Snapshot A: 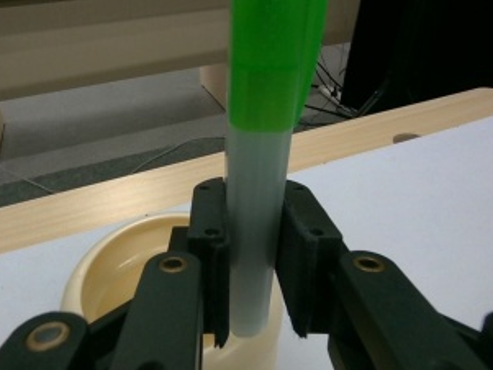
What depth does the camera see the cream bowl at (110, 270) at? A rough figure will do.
181 mm
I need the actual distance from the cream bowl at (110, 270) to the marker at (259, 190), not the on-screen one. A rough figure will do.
130 mm
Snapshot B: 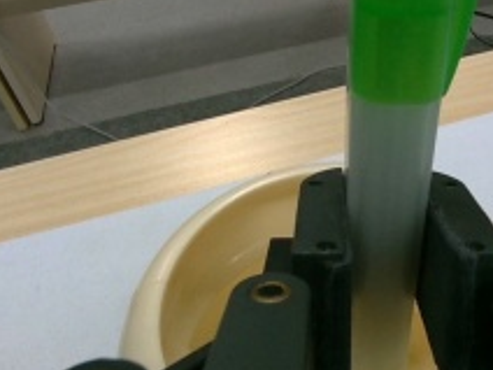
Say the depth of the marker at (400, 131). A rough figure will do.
76 mm
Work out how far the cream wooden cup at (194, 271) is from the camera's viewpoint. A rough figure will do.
138 mm
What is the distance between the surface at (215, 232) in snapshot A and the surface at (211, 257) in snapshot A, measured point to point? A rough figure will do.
6 mm
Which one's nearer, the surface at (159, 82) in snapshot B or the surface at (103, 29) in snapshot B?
the surface at (159, 82) in snapshot B
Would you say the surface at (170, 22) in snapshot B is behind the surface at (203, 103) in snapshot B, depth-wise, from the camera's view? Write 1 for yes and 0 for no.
1
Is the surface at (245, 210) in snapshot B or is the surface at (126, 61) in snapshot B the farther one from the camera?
the surface at (126, 61) in snapshot B
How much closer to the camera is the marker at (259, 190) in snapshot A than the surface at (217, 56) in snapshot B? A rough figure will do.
1836 mm
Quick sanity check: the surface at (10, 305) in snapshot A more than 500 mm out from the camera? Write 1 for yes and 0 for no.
0
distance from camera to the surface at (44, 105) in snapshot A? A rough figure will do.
2142 mm
